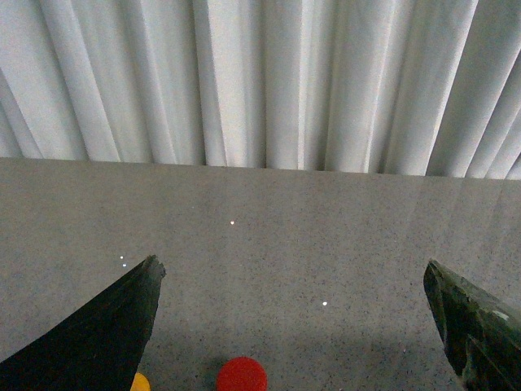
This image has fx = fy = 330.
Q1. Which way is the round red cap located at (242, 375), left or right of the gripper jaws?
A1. Going by the photo, left.

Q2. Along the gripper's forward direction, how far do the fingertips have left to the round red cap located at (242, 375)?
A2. 65 mm forward.

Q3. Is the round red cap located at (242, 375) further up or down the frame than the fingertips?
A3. The round red cap located at (242, 375) is further down in the frame.

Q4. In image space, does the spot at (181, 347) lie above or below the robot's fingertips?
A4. In the shot, the spot at (181, 347) is below the robot's fingertips.

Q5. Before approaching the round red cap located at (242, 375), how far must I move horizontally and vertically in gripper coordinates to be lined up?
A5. You'd move 22 mm left and 163 mm down.

